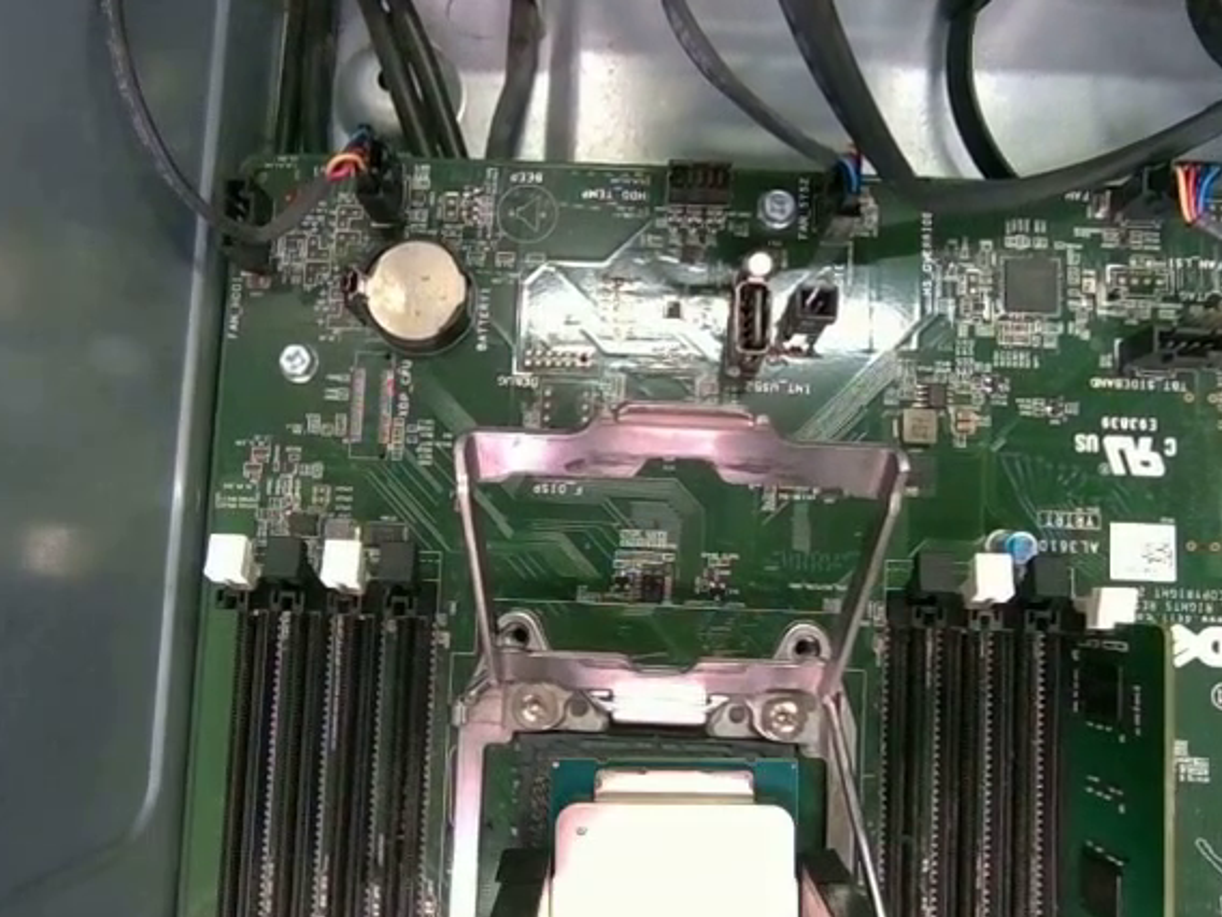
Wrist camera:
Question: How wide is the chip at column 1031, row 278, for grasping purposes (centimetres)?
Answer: Approx. 1 cm.

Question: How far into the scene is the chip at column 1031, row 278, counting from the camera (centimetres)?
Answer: Approx. 17 cm.

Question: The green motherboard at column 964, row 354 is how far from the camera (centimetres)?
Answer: Approx. 17 cm.

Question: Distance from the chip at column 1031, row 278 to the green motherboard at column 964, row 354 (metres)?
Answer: Approx. 0.02 m.

